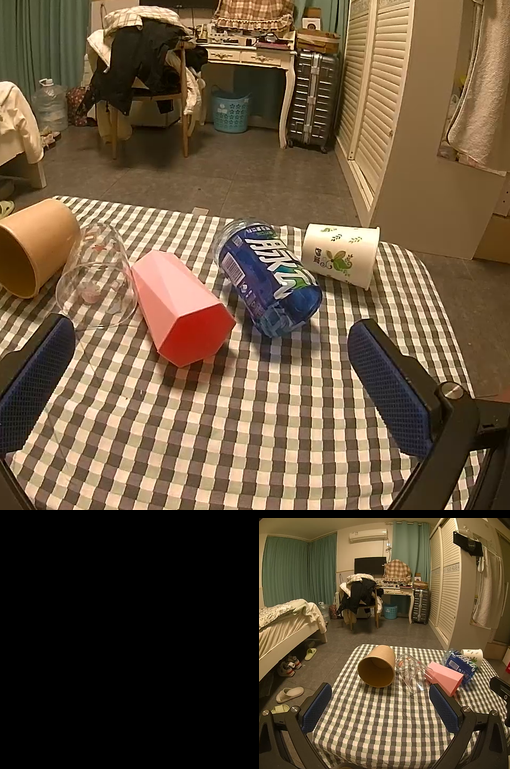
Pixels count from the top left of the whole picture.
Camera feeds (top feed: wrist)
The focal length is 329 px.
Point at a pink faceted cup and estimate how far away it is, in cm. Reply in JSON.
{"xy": [181, 308], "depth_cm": 23.4}
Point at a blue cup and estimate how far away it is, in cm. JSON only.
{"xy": [269, 278], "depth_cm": 26.5}
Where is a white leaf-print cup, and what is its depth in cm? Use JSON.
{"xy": [341, 255], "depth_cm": 32.4}
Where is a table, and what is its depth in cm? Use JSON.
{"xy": [214, 441], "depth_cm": 19.8}
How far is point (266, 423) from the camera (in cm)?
21.3
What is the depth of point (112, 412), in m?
0.21
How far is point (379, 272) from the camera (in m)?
0.37
